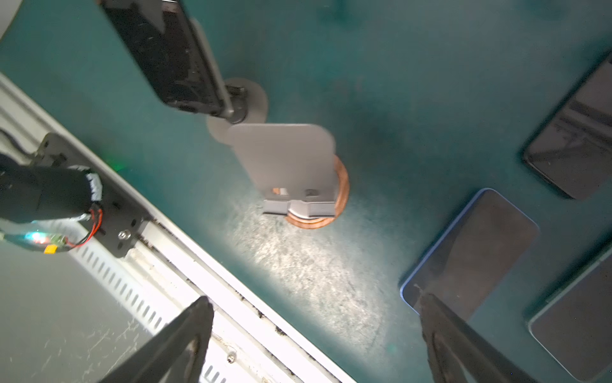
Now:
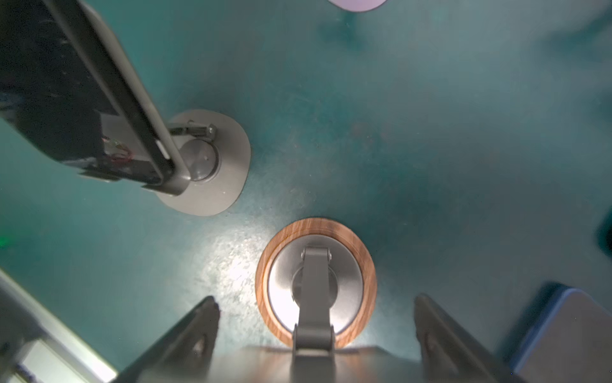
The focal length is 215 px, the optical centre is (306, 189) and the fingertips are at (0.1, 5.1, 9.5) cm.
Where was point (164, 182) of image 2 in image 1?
[219, 113]
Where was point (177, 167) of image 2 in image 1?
[226, 105]
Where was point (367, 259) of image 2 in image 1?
[342, 171]
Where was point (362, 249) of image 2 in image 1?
[339, 165]
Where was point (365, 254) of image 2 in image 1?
[341, 168]
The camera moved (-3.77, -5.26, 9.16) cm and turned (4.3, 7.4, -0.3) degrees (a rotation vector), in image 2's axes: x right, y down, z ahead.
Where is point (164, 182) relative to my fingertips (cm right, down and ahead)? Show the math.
In image 1: (219, 113)
Lens distortion: small, but non-square pixels can throw off triangulation
Estimated depth: about 11.9 cm
Right of the camera = (x - centre x) * depth / focal length = (164 - 306) * 11.9 / 215 = -7.9 cm
Down from the camera = (y - centre y) * depth / focal length = (182 - 189) * 11.9 / 215 = -0.4 cm
Offset = (right, down, depth) - fingertips = (-7.9, -0.4, 11.9) - (0.1, 5.1, 9.5) = (-8.0, -5.5, 2.4) cm
Would the fingertips close on that exact spot? no
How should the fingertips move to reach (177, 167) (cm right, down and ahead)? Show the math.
In image 1: (226, 105)
Lens distortion: small, but non-square pixels can throw off triangulation
Estimated depth: about 11.6 cm
Right of the camera = (x - centre x) * depth / focal length = (177 - 306) * 11.6 / 215 = -7.0 cm
Down from the camera = (y - centre y) * depth / focal length = (167 - 189) * 11.6 / 215 = -1.2 cm
Offset = (right, down, depth) - fingertips = (-7.0, -1.2, 11.6) - (0.1, 5.1, 9.5) = (-7.1, -6.3, 2.1) cm
Would the fingertips close on that exact spot? no
